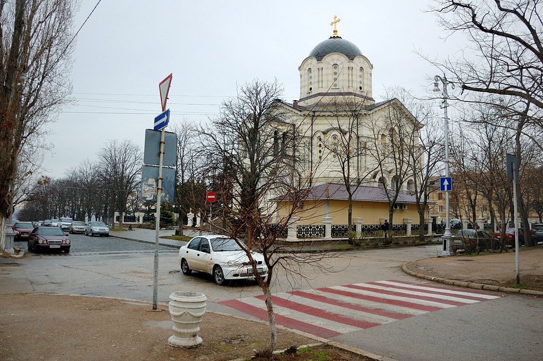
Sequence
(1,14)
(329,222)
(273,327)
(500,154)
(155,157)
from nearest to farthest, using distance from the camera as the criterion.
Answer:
(273,327), (155,157), (1,14), (500,154), (329,222)

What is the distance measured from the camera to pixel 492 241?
22438mm

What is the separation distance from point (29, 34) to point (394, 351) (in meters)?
21.7

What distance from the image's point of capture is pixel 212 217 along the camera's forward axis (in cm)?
648

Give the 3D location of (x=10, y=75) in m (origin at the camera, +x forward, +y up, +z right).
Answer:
(19.58, 5.05, -12.58)

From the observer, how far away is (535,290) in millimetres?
11000

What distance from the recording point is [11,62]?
765 inches

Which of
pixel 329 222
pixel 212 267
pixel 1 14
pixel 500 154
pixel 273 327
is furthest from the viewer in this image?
pixel 329 222

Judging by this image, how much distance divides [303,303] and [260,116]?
22.2 m

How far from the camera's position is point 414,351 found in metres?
6.20

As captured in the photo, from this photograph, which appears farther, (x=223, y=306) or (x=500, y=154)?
(x=500, y=154)

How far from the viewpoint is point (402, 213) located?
133 ft

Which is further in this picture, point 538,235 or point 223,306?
point 538,235

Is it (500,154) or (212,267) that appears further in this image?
(500,154)

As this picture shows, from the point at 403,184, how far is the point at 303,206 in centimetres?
4830

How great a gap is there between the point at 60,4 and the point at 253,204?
803 inches

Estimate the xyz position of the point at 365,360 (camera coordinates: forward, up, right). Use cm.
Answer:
(551, -244, 128)

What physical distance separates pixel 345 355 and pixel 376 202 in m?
32.6

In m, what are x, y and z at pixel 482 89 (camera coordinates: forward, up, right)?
(11.91, 2.67, 6.20)

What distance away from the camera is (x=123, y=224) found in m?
70.4

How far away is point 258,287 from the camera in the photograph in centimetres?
1255

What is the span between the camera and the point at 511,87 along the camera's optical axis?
1172 centimetres

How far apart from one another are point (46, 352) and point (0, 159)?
661 inches
